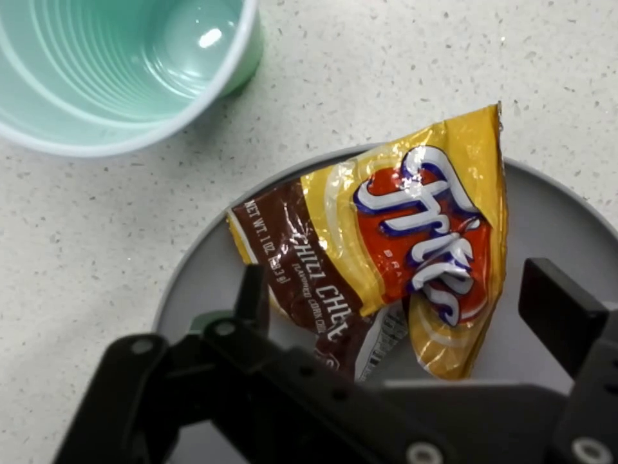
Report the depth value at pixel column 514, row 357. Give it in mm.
About 249 millimeters
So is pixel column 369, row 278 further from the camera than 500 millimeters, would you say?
Nope
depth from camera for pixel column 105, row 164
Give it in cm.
About 24.0 centimeters
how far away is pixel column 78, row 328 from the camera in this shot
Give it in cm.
About 26.3 centimeters
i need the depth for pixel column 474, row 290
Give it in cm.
About 17.7 centimeters
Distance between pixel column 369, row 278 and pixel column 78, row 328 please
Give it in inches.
About 6.6 inches
